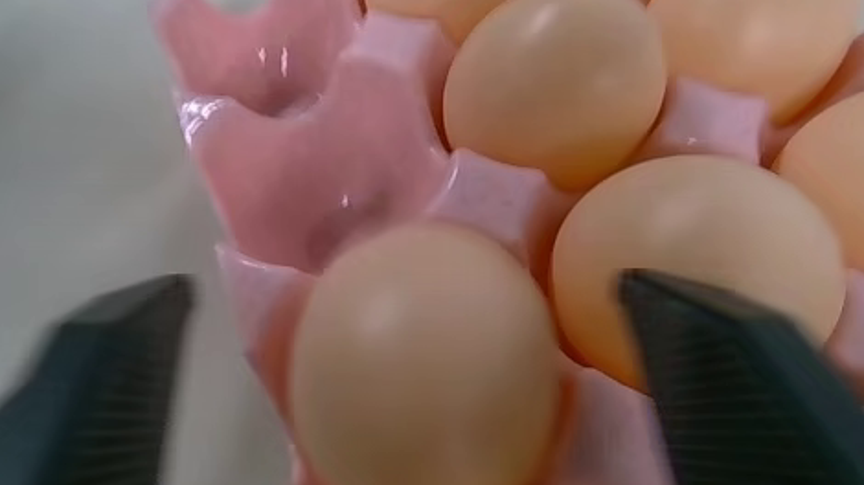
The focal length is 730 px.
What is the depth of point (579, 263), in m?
0.11
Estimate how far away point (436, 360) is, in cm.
9.8
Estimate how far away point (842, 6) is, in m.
0.14
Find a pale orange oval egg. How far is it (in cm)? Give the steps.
Location: (716, 221)
Edge pixels: (554, 296), (829, 229)
Apparent size = sqrt((829 - 554)**2 + (296 - 229)**2) = 283 px
Real size ~ 4.1 cm
Distance from the camera = focal length * real size / apparent size = 730 * 4.1 / 283 = 10.6 cm
